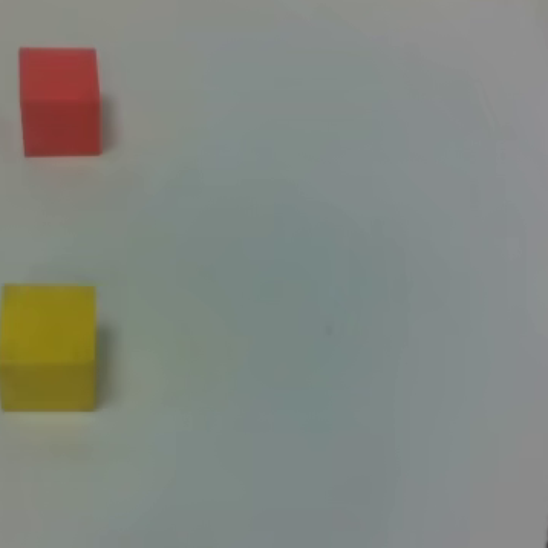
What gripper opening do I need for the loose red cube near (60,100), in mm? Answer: 41
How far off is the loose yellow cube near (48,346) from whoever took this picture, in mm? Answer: 383
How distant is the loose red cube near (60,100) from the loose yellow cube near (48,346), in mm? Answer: 153
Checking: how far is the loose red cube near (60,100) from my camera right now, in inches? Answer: 18.7
